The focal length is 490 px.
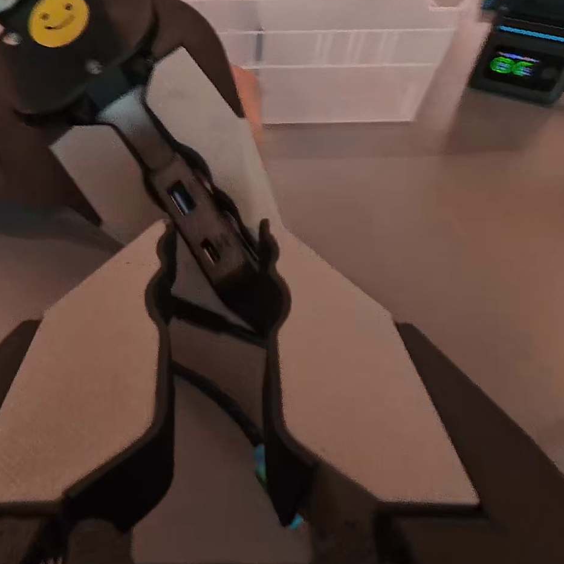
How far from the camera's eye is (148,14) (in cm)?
18.4

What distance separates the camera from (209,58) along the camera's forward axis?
18.2 cm

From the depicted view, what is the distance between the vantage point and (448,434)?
0.08 metres

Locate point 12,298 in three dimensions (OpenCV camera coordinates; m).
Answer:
(-0.157, 0.009, 0.263)

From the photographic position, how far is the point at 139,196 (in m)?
0.17

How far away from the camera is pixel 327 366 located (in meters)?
0.09

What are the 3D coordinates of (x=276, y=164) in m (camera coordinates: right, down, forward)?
(-0.007, -0.090, 0.366)

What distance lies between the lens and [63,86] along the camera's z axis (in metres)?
0.18

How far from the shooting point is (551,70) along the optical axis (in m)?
0.43

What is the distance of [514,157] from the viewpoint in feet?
1.30

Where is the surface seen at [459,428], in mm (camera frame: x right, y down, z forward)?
(26, 22, 79)

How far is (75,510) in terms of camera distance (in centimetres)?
6.1
